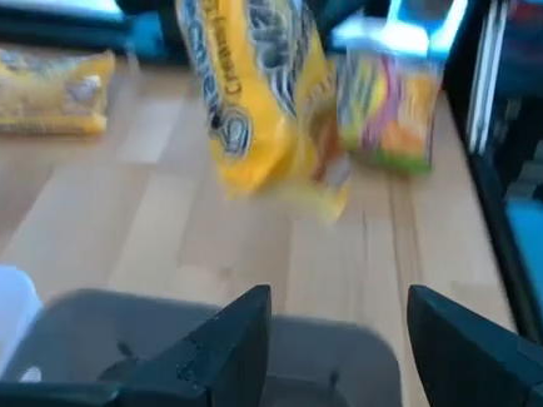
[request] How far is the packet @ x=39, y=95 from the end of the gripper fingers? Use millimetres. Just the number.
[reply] 426
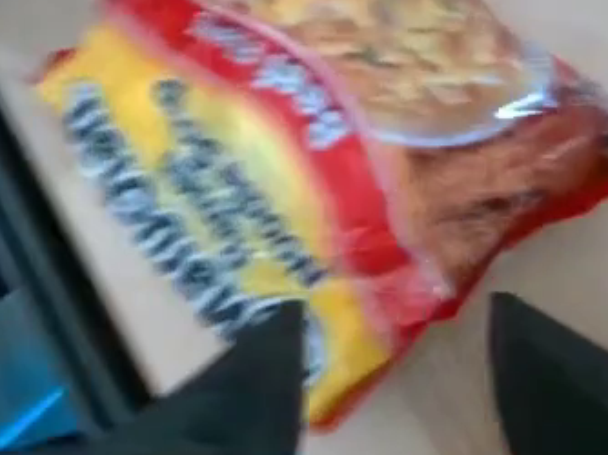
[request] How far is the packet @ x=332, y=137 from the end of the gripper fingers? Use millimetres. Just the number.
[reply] 45
